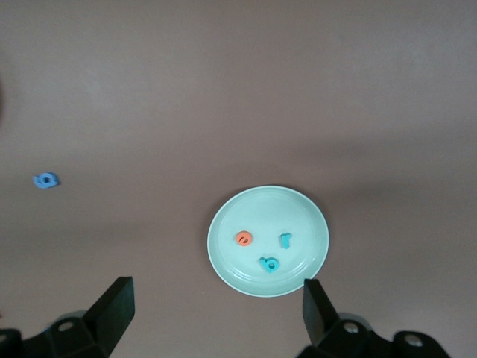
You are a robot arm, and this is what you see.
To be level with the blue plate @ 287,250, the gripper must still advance 31.9 cm.
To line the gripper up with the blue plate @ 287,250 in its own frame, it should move 9.4 cm right and 9.7 cm down.
